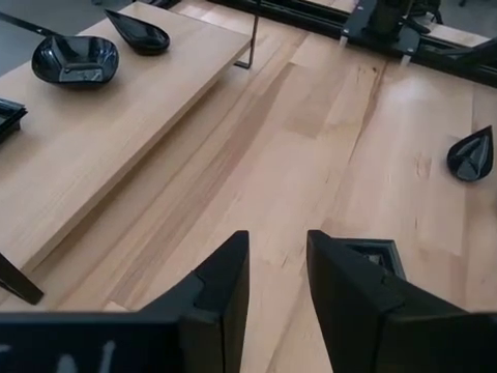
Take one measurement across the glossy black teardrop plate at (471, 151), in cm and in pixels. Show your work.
Actual size ≈ 5.3 cm
Opposite edges: (465, 137), (484, 175)
Size in pixels = √((484 - 465)² + (175 - 137)²) = 42 px
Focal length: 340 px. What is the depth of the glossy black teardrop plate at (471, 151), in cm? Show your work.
Distance = focal length × actual size / size in pixels = 340 × 5.3 / 42 = 42.9 cm
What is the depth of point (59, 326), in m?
0.04
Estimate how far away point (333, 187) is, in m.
0.37
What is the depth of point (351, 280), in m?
0.07
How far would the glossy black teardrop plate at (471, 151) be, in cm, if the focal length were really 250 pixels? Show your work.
Distance = focal length × actual size / size in pixels = 250 × 5.3 / 42 = 31.5 cm
